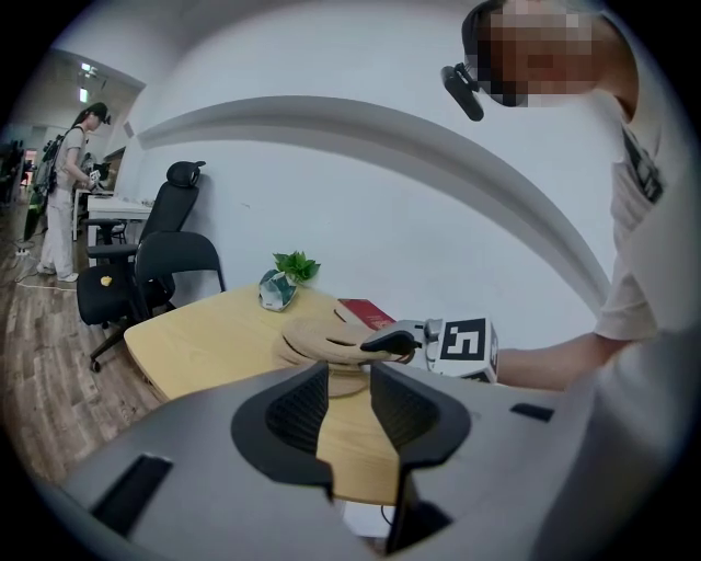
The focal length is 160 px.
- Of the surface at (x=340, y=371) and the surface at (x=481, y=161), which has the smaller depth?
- The surface at (x=340, y=371)
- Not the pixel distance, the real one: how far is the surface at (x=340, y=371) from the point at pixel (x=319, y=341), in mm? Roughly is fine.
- 64 millimeters
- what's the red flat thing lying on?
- it's lying on the wooden table.
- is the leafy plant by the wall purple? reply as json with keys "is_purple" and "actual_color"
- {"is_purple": false, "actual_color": "green"}
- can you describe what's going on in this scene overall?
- a dark gripper points toward a light wooden table by a white wall, with some round tan items, a plant and a flat red thing on it. someone in a light short-sleeved top is on the right, holding a device with a black and white marker over the table. on the left there are black chairs on a wood-look floor, and another person in a cap and light clothes stands further back by a white table.
